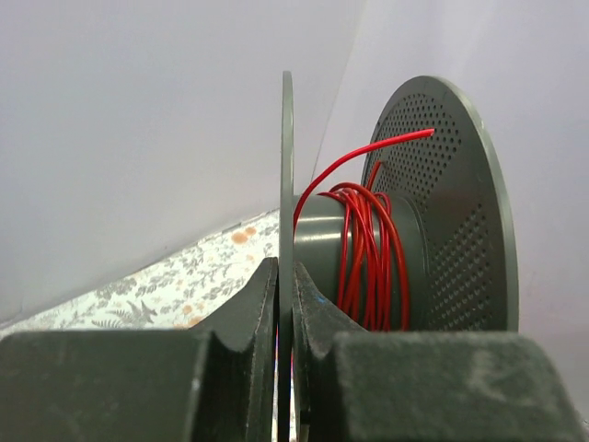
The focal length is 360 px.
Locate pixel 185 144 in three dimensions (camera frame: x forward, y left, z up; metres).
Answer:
(0.689, 0.195, 0.153)

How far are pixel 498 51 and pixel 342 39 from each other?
320 millimetres

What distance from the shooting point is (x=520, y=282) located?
72.0cm

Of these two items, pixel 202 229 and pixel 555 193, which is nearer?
pixel 555 193

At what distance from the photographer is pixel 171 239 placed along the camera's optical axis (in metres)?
0.831

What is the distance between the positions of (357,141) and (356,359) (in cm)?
90.5

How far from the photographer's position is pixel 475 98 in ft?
2.172

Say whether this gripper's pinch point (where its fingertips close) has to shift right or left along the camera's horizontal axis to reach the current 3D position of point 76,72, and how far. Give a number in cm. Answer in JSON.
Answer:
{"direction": "left", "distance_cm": 28.9}

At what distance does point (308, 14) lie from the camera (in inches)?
27.13

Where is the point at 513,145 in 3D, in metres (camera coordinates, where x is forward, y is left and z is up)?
(0.641, -0.407, 0.142)

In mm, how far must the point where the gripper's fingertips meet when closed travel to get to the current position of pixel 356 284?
35

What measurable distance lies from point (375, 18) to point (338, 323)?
826 millimetres

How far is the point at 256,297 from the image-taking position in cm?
10.0

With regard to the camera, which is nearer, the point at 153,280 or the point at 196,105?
the point at 196,105

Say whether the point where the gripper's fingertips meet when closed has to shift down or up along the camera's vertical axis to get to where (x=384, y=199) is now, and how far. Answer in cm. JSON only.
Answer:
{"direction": "up", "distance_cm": 3.1}

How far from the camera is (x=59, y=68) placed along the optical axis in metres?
0.476

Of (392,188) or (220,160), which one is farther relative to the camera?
(220,160)

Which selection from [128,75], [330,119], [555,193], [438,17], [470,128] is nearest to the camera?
[470,128]

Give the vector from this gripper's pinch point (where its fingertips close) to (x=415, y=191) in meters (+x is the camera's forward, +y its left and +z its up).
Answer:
(0.023, -0.063, 0.033)

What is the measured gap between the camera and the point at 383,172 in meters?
0.213

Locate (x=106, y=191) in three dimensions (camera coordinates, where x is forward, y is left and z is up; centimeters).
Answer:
(63.7, 32.1, 5.9)

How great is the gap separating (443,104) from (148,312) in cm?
71.0

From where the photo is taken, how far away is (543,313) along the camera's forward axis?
710mm

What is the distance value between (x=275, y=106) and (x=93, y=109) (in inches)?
14.71

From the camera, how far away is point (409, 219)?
17.1 cm

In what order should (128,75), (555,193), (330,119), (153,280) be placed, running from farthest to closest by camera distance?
(330,119), (153,280), (555,193), (128,75)

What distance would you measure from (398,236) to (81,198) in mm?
606
